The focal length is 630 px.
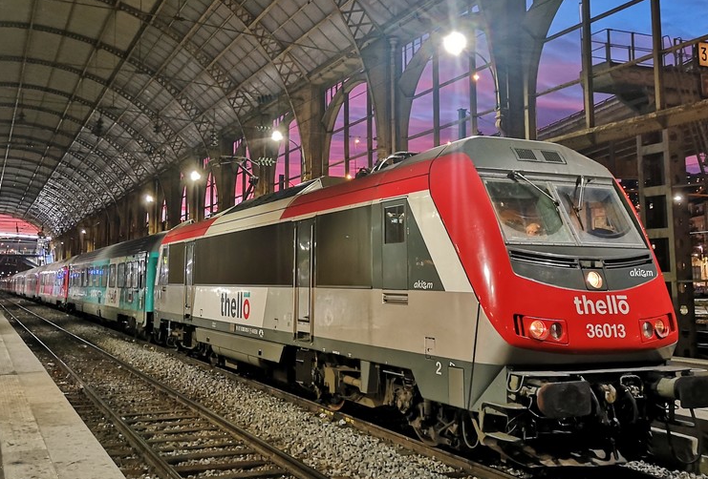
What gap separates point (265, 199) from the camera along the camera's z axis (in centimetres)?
1231

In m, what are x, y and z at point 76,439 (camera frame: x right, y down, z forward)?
(-3.44, 2.48, 7.66)

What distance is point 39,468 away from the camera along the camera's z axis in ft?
20.7

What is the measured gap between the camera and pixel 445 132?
21.2 meters

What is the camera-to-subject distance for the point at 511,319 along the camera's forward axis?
6.09 meters

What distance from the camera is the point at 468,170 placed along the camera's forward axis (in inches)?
270

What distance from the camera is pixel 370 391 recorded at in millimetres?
8284

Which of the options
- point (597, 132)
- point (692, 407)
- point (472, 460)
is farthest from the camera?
point (597, 132)

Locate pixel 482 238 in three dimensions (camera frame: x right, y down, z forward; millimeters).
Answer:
(1286, -18, 6457)

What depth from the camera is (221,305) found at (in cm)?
1335

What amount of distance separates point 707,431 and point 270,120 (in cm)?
2740

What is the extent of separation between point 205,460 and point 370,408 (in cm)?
337

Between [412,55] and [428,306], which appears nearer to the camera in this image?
[428,306]

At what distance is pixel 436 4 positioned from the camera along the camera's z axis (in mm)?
20401

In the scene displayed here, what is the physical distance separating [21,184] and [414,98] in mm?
67954

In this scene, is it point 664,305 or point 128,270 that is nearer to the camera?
point 664,305

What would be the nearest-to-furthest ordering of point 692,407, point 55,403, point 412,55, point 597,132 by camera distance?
point 692,407 < point 55,403 < point 597,132 < point 412,55

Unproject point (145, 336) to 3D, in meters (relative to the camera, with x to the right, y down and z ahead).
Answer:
(-7.24, 3.37, 21.54)

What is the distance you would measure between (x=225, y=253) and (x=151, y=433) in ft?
16.7

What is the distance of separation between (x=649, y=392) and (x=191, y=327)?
12001mm

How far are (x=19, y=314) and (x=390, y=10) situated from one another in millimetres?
32095

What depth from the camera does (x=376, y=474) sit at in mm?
6841

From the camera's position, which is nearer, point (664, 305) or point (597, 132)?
point (664, 305)
